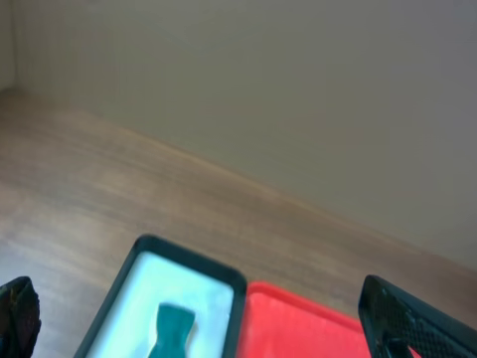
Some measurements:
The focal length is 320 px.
- In gripper terms, how much left/right and up/down until the tool tip points at the green sponge?
- left: 3.3 cm / down: 29.2 cm
- If I'm looking through this camera, how far away is the green sponge?
- 44.1 cm
